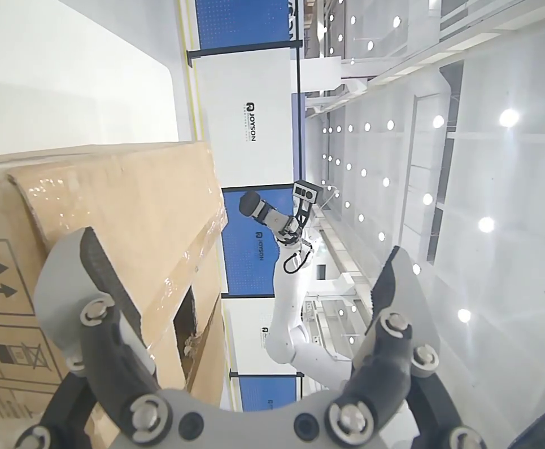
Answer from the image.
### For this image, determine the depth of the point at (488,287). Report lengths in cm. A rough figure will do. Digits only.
399

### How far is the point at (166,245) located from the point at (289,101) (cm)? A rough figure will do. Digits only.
295

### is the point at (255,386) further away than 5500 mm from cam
no

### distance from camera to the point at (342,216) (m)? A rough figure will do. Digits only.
7.28

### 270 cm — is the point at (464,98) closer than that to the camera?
no

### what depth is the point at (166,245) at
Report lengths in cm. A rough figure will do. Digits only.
19

